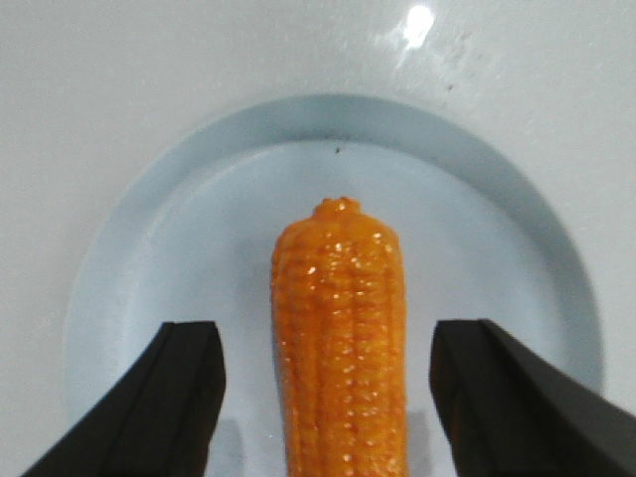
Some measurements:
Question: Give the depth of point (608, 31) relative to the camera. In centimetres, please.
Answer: Maybe 18.9 centimetres.

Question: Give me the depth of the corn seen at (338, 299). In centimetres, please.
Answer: It's about 15.0 centimetres away.

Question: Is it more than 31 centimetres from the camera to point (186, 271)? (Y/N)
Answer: N

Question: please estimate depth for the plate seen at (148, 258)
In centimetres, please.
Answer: It's 19.4 centimetres away.

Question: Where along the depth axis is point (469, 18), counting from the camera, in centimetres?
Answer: Close to 19.2 centimetres.

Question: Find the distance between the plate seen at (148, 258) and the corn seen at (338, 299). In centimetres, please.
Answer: About 8.6 centimetres apart.

